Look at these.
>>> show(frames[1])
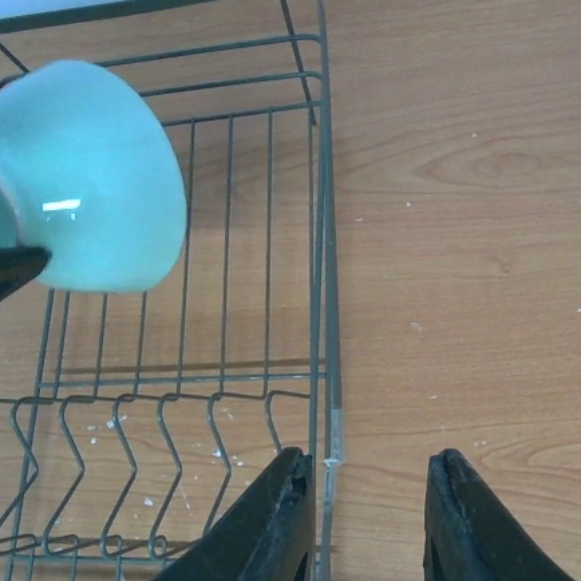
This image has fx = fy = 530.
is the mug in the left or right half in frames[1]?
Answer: left
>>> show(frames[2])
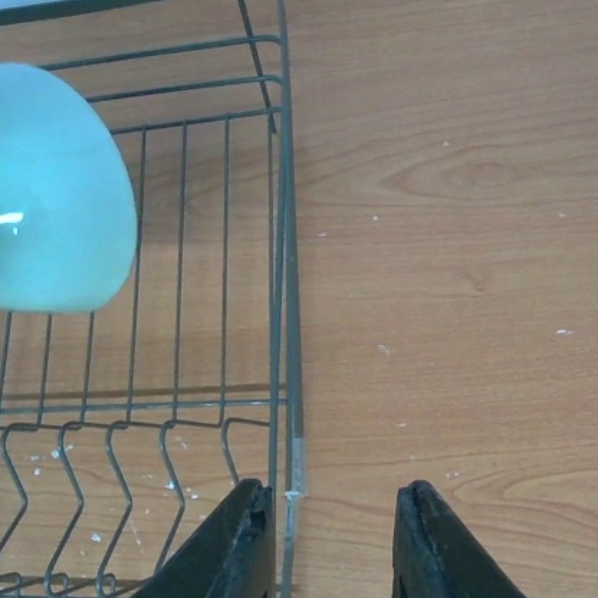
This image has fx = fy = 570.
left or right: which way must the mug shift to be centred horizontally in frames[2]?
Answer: right
